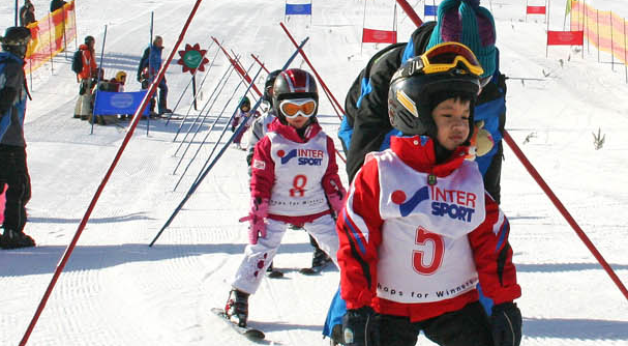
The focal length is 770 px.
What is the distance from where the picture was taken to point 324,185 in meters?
5.33

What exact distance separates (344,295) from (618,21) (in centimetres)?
2769

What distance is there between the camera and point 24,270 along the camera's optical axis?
664cm

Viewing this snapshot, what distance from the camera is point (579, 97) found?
1911cm

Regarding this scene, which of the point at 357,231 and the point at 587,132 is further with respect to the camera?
the point at 587,132

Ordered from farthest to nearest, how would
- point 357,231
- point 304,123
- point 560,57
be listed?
point 560,57
point 304,123
point 357,231

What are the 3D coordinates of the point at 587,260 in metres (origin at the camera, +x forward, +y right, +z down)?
(5.91, 2.20, 0.71)

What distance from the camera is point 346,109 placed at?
3.42 m

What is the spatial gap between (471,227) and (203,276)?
12.6 feet

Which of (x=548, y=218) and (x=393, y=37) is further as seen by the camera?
(x=393, y=37)

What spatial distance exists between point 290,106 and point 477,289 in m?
2.87

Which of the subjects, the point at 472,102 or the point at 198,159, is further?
the point at 198,159

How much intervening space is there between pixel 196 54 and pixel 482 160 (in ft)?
56.2

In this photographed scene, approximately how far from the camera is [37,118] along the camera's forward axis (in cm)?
1725

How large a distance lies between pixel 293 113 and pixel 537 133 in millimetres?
11109

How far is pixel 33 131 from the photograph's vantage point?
16.0m

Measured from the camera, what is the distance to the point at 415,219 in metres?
2.54

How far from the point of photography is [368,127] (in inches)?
126

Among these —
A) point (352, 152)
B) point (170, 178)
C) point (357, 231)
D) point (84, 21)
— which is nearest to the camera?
point (357, 231)

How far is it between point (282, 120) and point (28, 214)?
5460 millimetres

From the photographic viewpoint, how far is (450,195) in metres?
2.53

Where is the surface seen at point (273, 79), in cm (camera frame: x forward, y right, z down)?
(585, -27, -69)

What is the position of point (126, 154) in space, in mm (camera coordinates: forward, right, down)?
(14496, -3209, -322)
